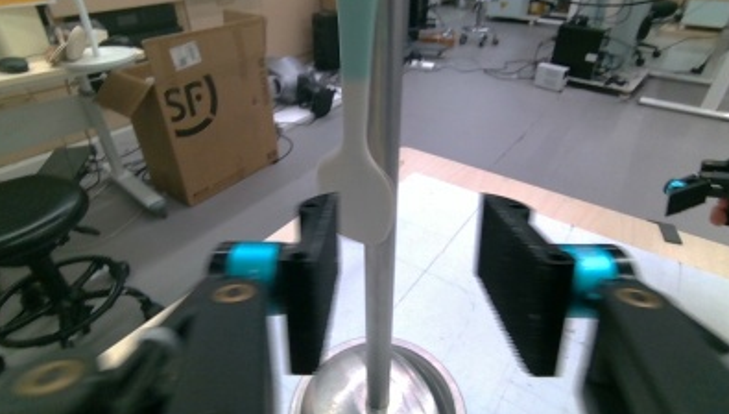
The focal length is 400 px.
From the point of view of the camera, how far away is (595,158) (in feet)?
7.003

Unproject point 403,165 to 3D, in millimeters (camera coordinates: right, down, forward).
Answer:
(70, -74, 717)

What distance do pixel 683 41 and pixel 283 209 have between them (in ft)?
15.811

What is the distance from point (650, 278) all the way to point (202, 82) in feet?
5.209

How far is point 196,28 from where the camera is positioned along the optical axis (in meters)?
2.656

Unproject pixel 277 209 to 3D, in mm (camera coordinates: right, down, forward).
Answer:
(-374, 12, 1741)

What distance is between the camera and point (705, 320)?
1.357 ft

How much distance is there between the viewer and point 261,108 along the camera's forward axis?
73.94 inches

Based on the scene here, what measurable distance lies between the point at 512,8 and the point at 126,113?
16.035 feet

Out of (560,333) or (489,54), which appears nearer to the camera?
(560,333)

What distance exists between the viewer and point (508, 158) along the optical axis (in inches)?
84.56

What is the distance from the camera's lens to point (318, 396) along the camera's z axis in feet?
1.133

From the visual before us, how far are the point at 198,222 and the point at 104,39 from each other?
0.733 m

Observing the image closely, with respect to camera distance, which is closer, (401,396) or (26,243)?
(401,396)

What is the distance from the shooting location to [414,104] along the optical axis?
9.199 feet

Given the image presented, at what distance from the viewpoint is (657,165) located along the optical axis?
2065mm

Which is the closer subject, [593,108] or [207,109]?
[207,109]

